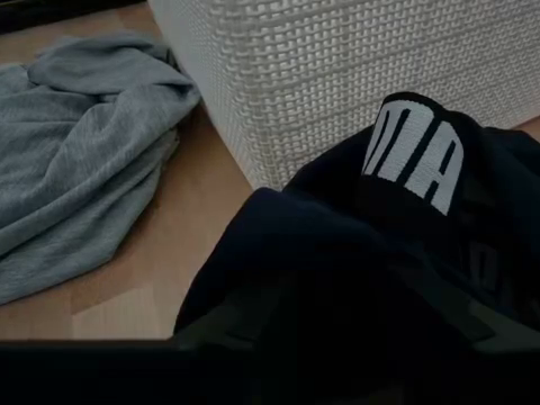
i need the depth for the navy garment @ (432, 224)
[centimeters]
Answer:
11 centimeters.
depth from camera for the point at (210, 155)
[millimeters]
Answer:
About 300 millimeters from the camera.
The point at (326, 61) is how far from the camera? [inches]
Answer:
6 inches, roughly.
